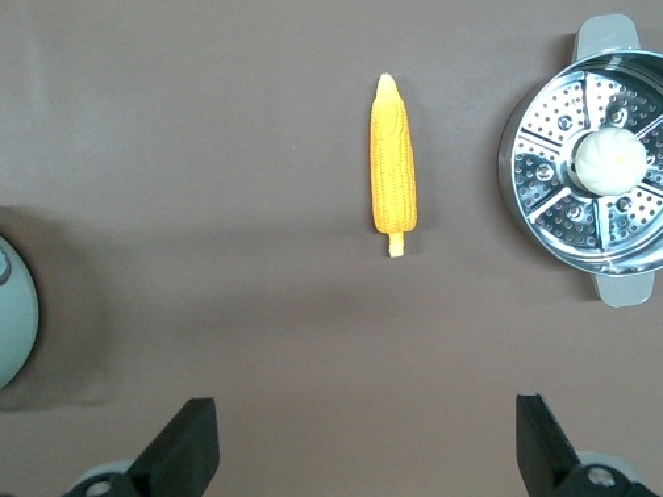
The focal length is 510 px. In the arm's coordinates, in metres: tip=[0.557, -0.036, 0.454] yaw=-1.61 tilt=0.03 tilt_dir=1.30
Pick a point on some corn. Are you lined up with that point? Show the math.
Corn: at (391, 170)
Spot straight below the gripper: (398, 230)
Offset right in the picture ≈ -0.006 m
Offset up in the picture ≈ 0.069 m
Picture right, in the arm's axes = (cos(yaw), sin(yaw)) = (cos(-1.61), sin(-1.61)) = (-0.039, -0.999)
Picture up, in the arm's axes = (-sin(yaw), cos(yaw)) = (0.999, -0.039)
Move = offset right × picture right + offset up × picture up = -0.006 × (-0.039, -0.999) + 0.069 × (0.999, -0.039) = (0.069, 0.003) m
Goal = tip + move = (0.557, -0.036) + (0.069, 0.003) = (0.626, -0.033) m
Distance to move = √(0.069² + 0.003²) = 0.069 m
Lined up (within 0.02 m)? 0.069 ≥ 0.02, so no
